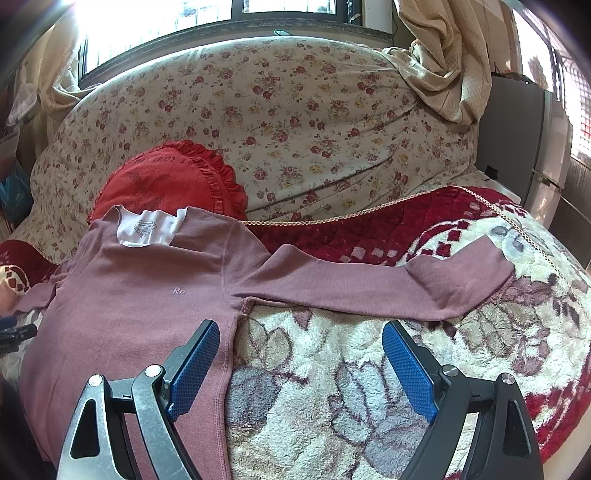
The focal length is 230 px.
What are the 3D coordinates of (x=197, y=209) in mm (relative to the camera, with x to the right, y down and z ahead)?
(-169, -90, 356)

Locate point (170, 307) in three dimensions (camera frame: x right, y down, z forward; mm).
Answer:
(-167, 59, 263)

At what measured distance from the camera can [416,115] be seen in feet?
1.53

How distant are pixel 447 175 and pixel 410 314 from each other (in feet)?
1.60

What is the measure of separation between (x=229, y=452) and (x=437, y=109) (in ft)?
2.58

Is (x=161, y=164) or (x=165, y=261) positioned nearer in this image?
(x=165, y=261)

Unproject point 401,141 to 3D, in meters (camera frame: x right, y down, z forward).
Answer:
(0.258, -0.299, 0.467)

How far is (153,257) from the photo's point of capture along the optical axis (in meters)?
0.30

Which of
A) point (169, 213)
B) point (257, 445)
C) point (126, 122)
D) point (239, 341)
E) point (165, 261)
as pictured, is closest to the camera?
point (257, 445)

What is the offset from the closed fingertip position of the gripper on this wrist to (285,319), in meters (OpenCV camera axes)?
(-0.014, 0.030, 0.128)

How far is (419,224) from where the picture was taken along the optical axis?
1.186ft

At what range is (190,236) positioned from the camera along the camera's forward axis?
1.081ft

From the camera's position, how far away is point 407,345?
0.09 meters

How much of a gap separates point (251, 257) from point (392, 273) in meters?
0.22

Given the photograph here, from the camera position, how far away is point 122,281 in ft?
0.93

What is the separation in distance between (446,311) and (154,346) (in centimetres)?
35.4

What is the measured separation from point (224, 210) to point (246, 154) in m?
0.17

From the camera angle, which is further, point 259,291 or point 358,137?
point 358,137

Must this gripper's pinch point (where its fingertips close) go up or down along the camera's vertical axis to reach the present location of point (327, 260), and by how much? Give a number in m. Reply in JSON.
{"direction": "up", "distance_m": 0.038}

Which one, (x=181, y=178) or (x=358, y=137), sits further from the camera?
(x=358, y=137)

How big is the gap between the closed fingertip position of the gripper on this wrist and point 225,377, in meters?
0.12

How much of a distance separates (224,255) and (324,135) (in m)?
0.38

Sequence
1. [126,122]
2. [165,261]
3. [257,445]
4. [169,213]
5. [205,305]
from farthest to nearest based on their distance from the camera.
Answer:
[126,122] → [169,213] → [165,261] → [205,305] → [257,445]

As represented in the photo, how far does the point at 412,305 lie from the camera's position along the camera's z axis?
260 millimetres

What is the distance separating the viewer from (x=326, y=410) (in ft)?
0.56

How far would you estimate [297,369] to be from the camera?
8.04 inches

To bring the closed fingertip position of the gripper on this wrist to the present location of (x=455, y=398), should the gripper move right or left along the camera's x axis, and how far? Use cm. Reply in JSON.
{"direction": "right", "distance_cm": 5.1}
